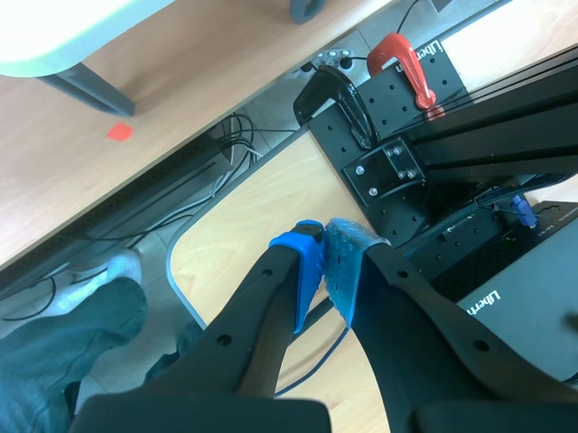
Is the distance from the camera to the surface at (374, 270) smaller than the distance from the camera to the surface at (9, 134)? Answer yes or no.
yes

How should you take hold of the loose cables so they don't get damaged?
Gently, without pulling or kinking them

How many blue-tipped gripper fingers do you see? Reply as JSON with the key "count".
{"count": 2}

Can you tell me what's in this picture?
A gripper with blue-tipped fingers is held over a light wooden work surface, with black metal robot parts, clamps, cables and a person's leg nearby.

How far away does the red clamp @ (406, 63) sit from the point where this was shot?
16.0 in

Camera distance of the surface at (393, 19)?
42.6 in

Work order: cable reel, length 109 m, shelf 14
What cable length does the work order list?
109 m

